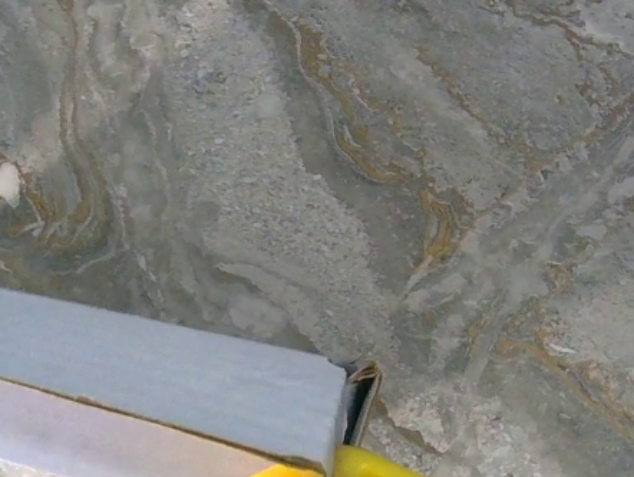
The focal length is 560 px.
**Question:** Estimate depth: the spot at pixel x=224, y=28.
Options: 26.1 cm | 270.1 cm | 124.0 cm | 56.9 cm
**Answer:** 26.1 cm

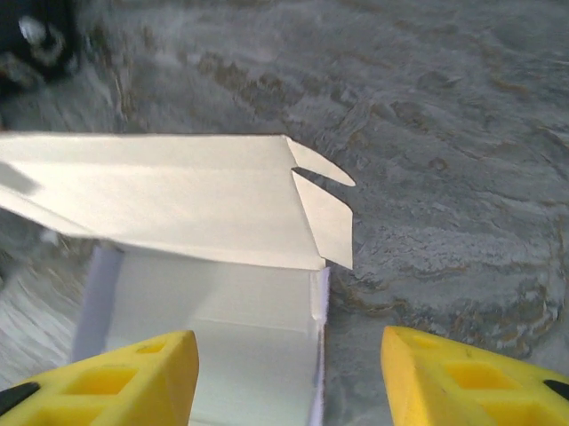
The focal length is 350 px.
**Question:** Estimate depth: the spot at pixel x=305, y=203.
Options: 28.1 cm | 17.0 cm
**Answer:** 17.0 cm

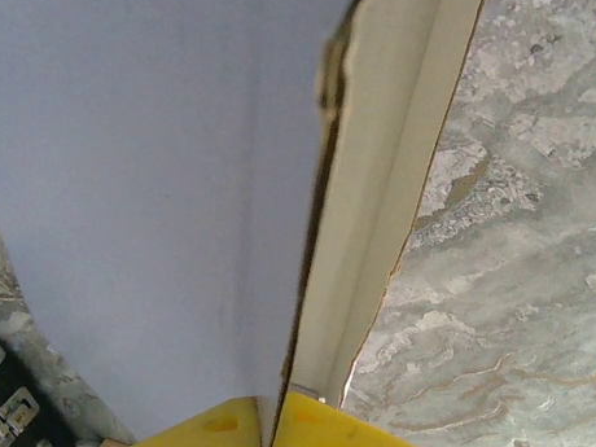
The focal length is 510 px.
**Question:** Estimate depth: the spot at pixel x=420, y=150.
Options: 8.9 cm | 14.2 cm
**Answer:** 14.2 cm

